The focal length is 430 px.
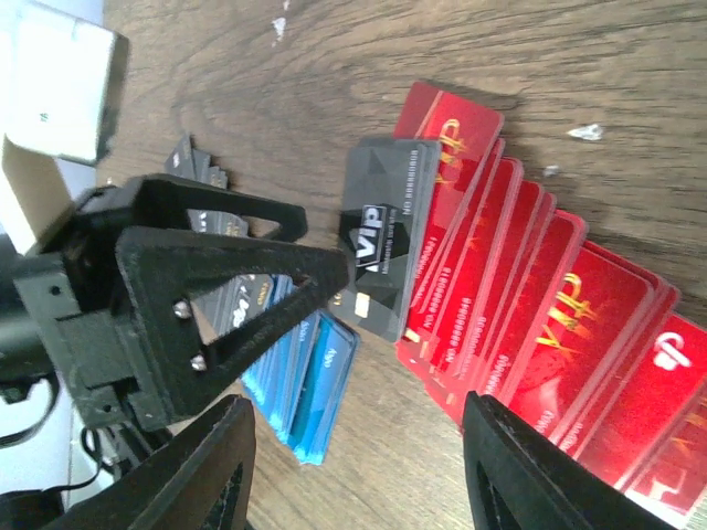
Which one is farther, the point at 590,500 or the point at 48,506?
the point at 48,506

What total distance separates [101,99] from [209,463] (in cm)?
11.8

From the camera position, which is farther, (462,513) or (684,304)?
(462,513)

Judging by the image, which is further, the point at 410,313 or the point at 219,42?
the point at 219,42

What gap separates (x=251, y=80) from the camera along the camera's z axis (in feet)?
0.929

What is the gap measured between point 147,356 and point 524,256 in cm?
13.0

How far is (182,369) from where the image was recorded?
14.3 centimetres

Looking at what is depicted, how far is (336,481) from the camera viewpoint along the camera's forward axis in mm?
236

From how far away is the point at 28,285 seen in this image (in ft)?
0.399

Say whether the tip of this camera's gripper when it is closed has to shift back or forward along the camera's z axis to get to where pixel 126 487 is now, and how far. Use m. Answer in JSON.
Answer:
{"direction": "back", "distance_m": 0.038}

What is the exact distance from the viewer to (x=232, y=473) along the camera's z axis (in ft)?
0.274

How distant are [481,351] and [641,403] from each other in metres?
0.053

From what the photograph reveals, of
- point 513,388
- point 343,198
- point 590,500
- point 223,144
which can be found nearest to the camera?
point 590,500

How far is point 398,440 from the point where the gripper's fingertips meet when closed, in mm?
123

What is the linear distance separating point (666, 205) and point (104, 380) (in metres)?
0.184

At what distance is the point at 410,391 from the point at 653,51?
0.157 m

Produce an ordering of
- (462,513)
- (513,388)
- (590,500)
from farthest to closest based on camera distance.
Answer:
1. (462,513)
2. (513,388)
3. (590,500)

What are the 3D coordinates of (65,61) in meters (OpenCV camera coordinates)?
(-0.085, -0.061, 0.127)

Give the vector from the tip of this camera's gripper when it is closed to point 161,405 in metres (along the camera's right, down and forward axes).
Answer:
(-0.065, 0.013, 0.048)

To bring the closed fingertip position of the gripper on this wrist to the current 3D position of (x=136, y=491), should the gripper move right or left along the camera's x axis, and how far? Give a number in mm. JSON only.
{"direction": "left", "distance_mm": 30}

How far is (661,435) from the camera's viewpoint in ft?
0.407

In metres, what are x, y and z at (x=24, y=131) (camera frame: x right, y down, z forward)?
(-0.100, -0.041, 0.130)

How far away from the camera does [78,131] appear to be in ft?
0.440

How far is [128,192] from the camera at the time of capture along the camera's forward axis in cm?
17.5

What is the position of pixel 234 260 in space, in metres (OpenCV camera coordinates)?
(-0.039, -0.002, 0.144)

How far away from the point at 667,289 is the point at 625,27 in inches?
3.33

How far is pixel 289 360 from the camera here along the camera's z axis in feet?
0.803
